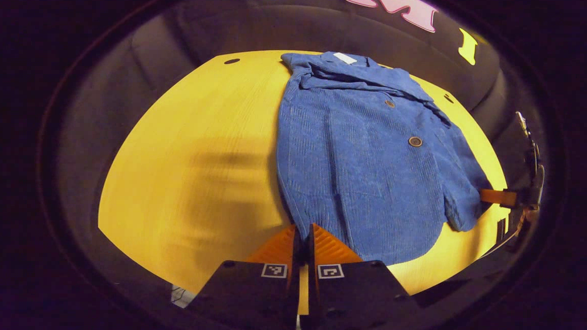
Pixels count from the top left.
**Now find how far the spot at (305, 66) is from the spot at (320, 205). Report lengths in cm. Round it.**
I get 32 centimetres.

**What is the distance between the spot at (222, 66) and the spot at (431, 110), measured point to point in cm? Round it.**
Just about 58 centimetres.

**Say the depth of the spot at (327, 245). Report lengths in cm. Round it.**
Close to 10 centimetres.

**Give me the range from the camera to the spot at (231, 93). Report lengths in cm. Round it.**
It's about 28 centimetres away.

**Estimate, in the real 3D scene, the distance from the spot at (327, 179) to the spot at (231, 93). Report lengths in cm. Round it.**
Estimated: 27 centimetres.

